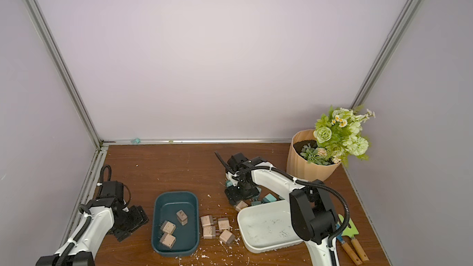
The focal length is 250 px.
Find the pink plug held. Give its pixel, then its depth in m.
(168, 226), 0.916 m
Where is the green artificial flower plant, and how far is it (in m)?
(337, 134), 0.871 m
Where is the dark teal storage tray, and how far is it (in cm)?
(167, 204), 99.5 cm
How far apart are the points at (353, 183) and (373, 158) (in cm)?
24.4
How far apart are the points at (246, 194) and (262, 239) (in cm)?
17.5
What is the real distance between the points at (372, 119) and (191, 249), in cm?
76.4
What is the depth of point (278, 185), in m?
0.659
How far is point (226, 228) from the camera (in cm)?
91.6
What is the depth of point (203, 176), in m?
1.093
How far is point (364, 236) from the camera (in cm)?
93.7
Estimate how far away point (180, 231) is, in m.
0.942
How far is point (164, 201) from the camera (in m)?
0.975
